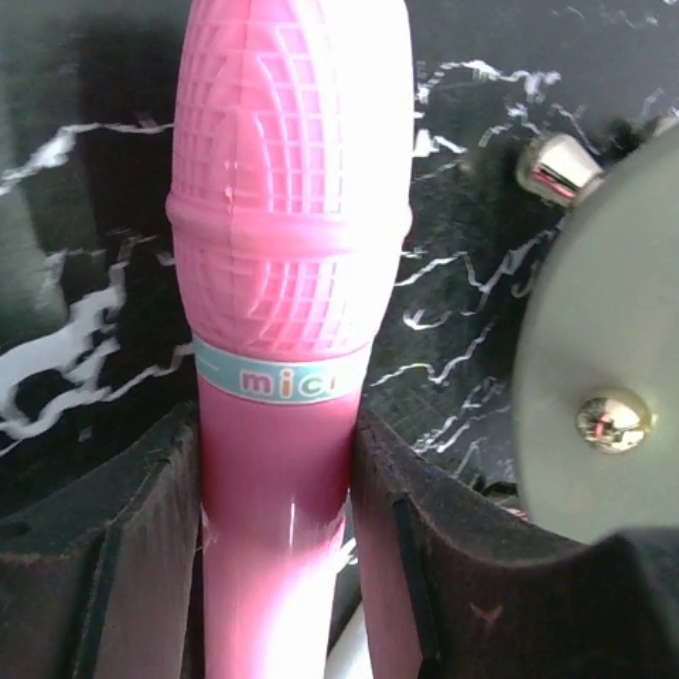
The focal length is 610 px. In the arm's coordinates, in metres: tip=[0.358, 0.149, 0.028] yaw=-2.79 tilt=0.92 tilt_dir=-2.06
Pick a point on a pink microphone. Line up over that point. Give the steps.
Pink microphone: pixel (289, 212)
Going straight down, the gripper lands at: (232, 399)
Error right in the image ≈ -0.025 m (measured in the arm's xy plane; from this camera angle, the point appears right of the landing spot)
Error up in the image ≈ 0.053 m
Image right, in the arm's axes = (cos(yaw), sin(yaw)) = (cos(-2.79), sin(-2.79)) = (-0.939, -0.344)
Image up, in the arm's axes = (-sin(yaw), cos(yaw)) = (0.344, -0.939)
Move = error right × image right + error up × image up = -0.025 × (-0.939, -0.344) + 0.053 × (0.344, -0.939) = (0.042, -0.041) m
Goal = tip + move = (0.358, 0.149) + (0.042, -0.041) = (0.400, 0.108) m
Length of the move = √(0.042² + (-0.041)²) = 0.059 m
Lined up to begin with (within 0.02 m)? 0.059 ≥ 0.02, so no
